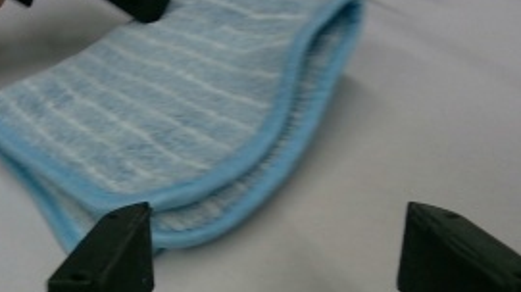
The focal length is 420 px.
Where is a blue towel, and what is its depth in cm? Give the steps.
Position in the image: (168, 121)
Opposite edges: (38, 204), (361, 20)
Apparent size = sqrt((361 - 38)^2 + (204 - 20)^2) = 372 px
Physical size: about 16.6 cm
Depth = focal length * physical size / apparent size = 420 * 16.6 / 372 = 18.7 cm
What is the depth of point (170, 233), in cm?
16.1
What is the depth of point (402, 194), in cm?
16.9
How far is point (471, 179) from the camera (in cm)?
16.7
